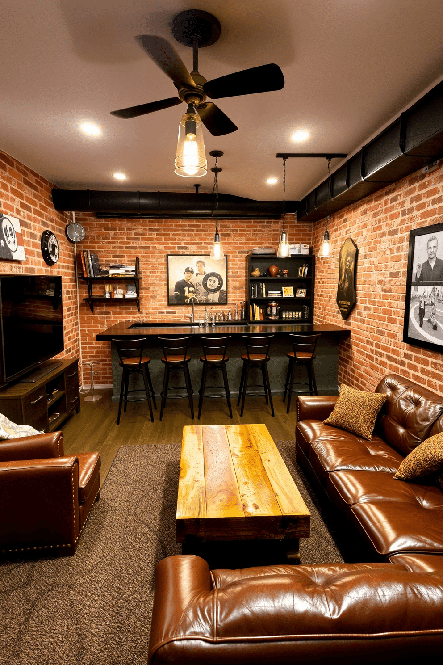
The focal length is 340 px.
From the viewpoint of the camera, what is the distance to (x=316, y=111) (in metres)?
2.50

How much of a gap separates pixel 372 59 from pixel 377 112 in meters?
0.70

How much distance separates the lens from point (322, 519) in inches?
90.9

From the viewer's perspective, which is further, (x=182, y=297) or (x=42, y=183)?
(x=182, y=297)

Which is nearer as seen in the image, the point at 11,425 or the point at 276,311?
the point at 11,425

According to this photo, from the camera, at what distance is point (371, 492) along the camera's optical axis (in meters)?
1.90

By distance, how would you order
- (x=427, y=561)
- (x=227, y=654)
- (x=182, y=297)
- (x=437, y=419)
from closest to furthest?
(x=227, y=654) → (x=427, y=561) → (x=437, y=419) → (x=182, y=297)

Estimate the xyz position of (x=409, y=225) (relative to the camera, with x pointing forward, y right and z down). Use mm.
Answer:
(3039, 1679, -956)

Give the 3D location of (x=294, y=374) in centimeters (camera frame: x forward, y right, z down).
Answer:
(447, 96, 55)

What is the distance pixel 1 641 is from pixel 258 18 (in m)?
3.09

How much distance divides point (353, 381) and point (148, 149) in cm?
347

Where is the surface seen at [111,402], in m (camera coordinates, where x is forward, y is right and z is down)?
(4.62, -1.49, 0.96)

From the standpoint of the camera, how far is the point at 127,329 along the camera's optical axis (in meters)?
4.52

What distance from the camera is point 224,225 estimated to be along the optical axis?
5.67m

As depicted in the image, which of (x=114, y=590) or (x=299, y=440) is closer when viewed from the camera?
(x=114, y=590)

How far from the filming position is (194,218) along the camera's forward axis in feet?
18.1

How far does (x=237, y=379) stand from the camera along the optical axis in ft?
15.3

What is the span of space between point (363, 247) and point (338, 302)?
911mm

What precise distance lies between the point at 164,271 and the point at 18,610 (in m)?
4.61

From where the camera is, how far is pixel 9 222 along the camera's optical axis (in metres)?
3.26

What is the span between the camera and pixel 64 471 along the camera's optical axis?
1.83 meters

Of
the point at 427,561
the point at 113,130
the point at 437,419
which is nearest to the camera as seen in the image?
the point at 427,561

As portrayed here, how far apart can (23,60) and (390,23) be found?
1.94 metres
